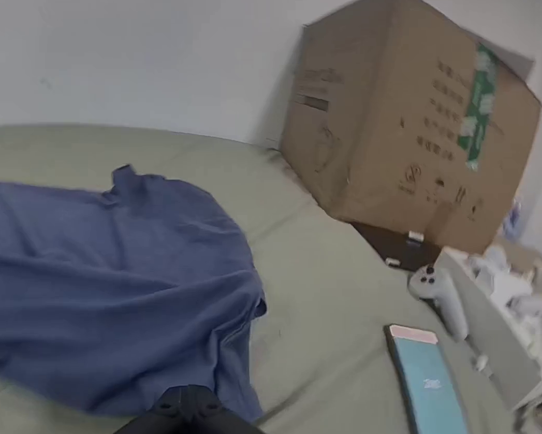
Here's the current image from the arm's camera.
The camera is separated from the surface at (x=45, y=409) by 12.7 cm.
The surface at (x=427, y=323) sits 36.8 cm from the camera.
The distance from the camera to the surface at (x=305, y=360) is 25.2 cm.
The direct distance between the surface at (x=69, y=78) and the surface at (x=45, y=409) works out to 115.7 cm.
The surface at (x=23, y=158) is at a depth of 52.4 cm.
The surface at (x=43, y=62) sits 80.2 cm from the camera.
